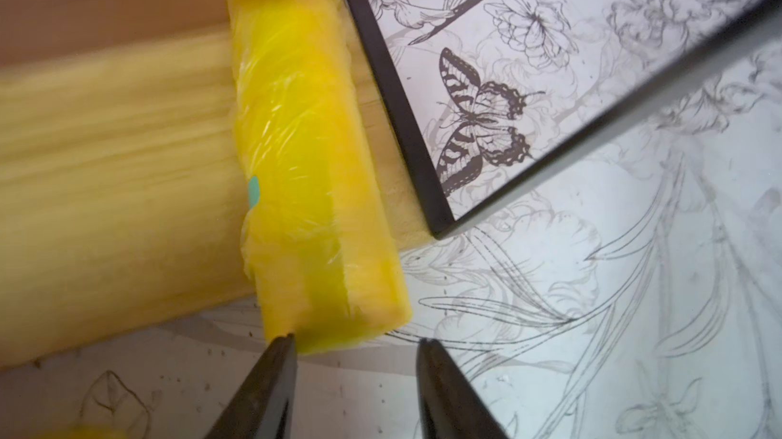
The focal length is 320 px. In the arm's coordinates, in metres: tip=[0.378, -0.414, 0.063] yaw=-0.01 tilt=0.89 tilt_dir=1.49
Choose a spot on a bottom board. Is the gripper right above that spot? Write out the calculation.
Bottom board: pixel (64, 142)
Where the gripper would land: (349, 347)
Error right in the image: about -0.137 m
Error up in the image: about 0.083 m
Image right, in the arm's axes = (cos(yaw), sin(yaw)) = (cos(-0.01), sin(-0.01)) = (1.000, -0.010)
Image up, in the arm's axes = (-sin(yaw), cos(yaw)) = (0.010, 1.000)
Move = error right * image right + error up * image up = -0.137 * (1.000, -0.010) + 0.083 * (0.010, 1.000) = (-0.136, 0.084) m
Goal = tip + move = (0.378, -0.414) + (-0.136, 0.084) = (0.242, -0.330) m
Length of the move = sqrt((-0.136)^2 + 0.084^2) = 0.160 m
Lined up (within 0.02 m)? 0.160 >= 0.02, so no
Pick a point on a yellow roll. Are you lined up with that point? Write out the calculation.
Yellow roll: pixel (307, 171)
Where the gripper would land: (349, 347)
Error right in the image: about -0.019 m
Error up in the image: about 0.053 m
Image right, in the arm's axes = (cos(yaw), sin(yaw)) = (cos(-0.01), sin(-0.01)) = (1.000, -0.010)
Image up, in the arm's axes = (-sin(yaw), cos(yaw)) = (0.010, 1.000)
Move = error right * image right + error up * image up = -0.019 * (1.000, -0.010) + 0.053 * (0.010, 1.000) = (-0.018, 0.053) m
Goal = tip + move = (0.378, -0.414) + (-0.018, 0.053) = (0.360, -0.361) m
Length of the move = sqrt((-0.018)^2 + 0.053^2) = 0.056 m
Lined up (within 0.02 m)? 0.056 >= 0.02, so no
